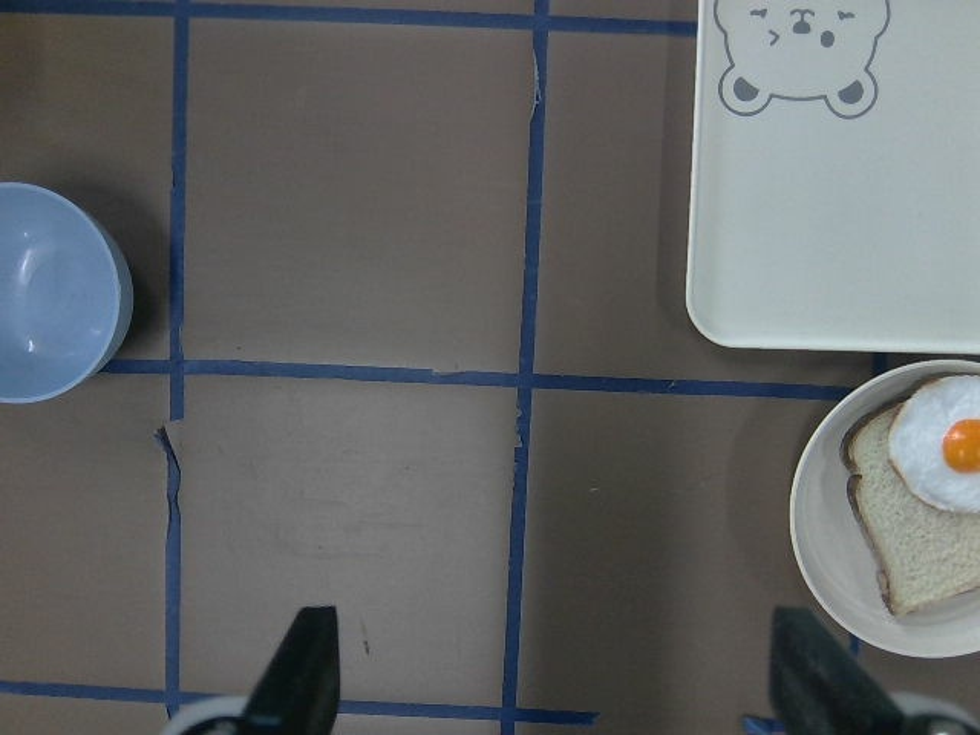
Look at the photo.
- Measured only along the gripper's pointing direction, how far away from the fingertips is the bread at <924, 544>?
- 30.6 centimetres or so.
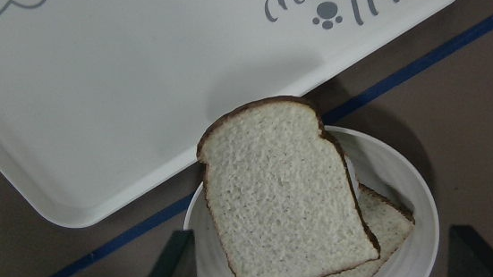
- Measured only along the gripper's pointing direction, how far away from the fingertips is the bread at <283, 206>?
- 12.7 centimetres or so.
